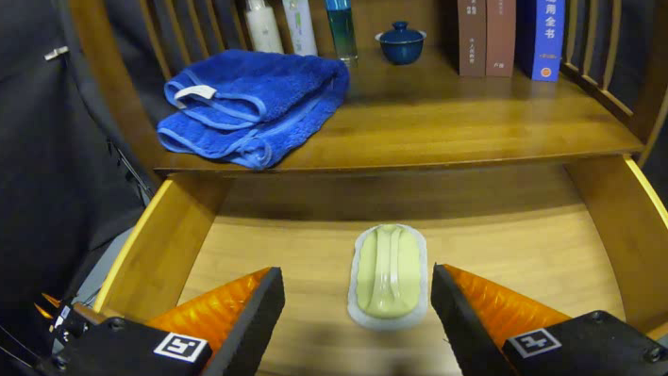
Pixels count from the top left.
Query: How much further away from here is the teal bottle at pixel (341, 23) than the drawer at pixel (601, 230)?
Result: 5.4 in
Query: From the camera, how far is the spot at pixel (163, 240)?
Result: 12.1 in
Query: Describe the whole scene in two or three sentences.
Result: A wooden piece of furniture has an open drawer holding a pale green, rounded object with a whitish rim and a raised ridge along its middle. On the surface above are a folded blue towel, some bottles, a small dark blue lidded pot and a few upright books. Two gripper fingers with orange inner surfaces and black-and-white markers reach in from the bottom of the view.
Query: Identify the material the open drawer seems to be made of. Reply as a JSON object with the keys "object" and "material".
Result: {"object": "open drawer", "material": "wood"}
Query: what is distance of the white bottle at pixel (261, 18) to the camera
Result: 15.5 in
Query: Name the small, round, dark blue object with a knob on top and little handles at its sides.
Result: A small lidded pot
